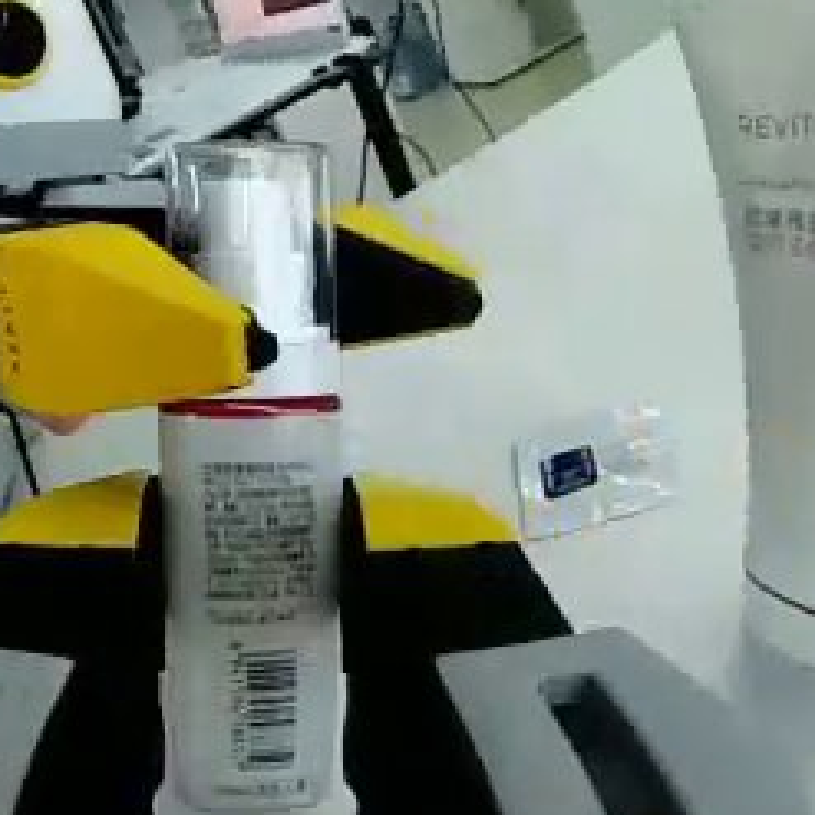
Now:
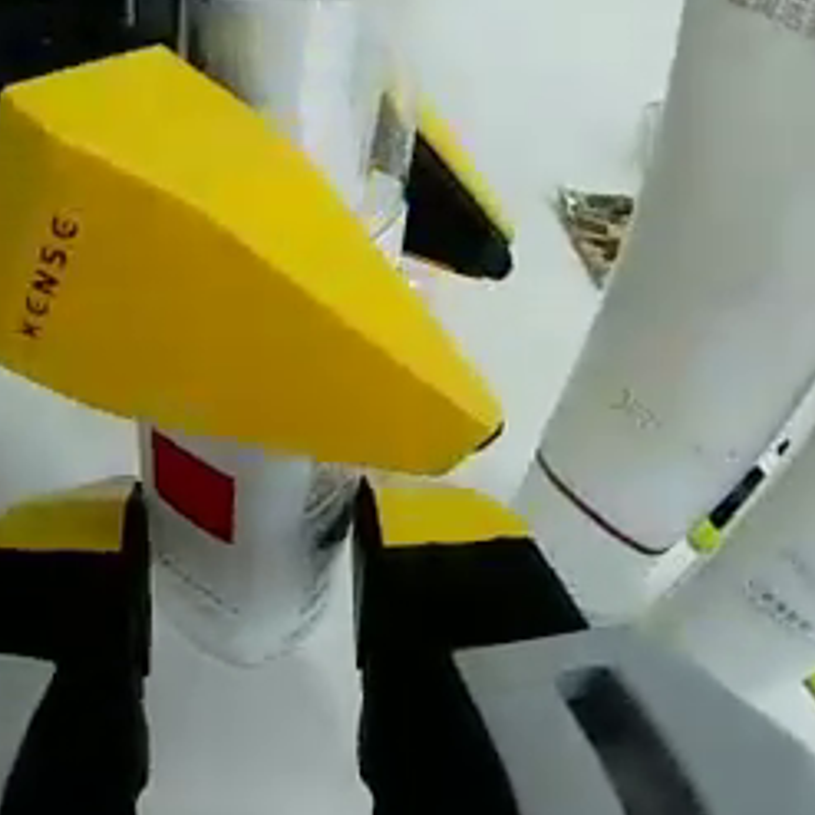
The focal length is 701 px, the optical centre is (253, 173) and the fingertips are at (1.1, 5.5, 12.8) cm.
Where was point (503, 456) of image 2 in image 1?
[717, 579]
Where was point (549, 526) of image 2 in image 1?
[768, 619]
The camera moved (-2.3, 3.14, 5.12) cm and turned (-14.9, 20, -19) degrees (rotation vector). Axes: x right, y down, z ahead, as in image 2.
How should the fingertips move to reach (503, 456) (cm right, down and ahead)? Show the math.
In image 1: (717, 579)
Lens distortion: too large to triangulate
Estimated depth ≈ 17.4 cm
Right of the camera ≈ 6.9 cm
Down from the camera ≈ 7.9 cm
Offset = (right, down, depth) - fingertips = (6.9, 7.9, 17.4) - (1.1, 5.5, 12.8) = (5.8, 2.4, 4.6) cm
Is that point where the fingertips would close? no
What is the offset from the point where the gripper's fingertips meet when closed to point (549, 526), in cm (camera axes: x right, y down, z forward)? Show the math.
In image 1: (768, 619)
Lens distortion: too large to triangulate
Estimated depth ≈ 13.5 cm
Right of the camera ≈ 6.8 cm
Down from the camera ≈ 8.1 cm
Offset = (right, down, depth) - fingertips = (6.8, 8.1, 13.5) - (1.1, 5.5, 12.8) = (5.7, 2.6, 0.7) cm
Is that point where the fingertips would close? no
